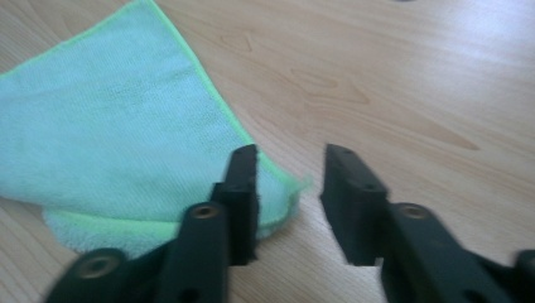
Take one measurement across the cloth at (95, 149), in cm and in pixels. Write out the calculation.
Real size: about 14.5 cm
Edges: (22, 200), (205, 75)
Size in pixels = sqrt((205 - 22)^2 + (200 - 75)^2) = 222 px
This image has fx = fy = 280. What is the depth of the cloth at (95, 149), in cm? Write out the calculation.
Distance from the camera = focal length * real size / size in pixels = 280 * 14.5 / 222 = 18.3 cm
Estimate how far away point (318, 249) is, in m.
0.152
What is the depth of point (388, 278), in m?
0.071
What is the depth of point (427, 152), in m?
0.171
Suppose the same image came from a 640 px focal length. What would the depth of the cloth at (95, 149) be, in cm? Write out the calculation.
Distance from the camera = focal length * real size / size in pixels = 640 * 14.5 / 222 = 41.8 cm
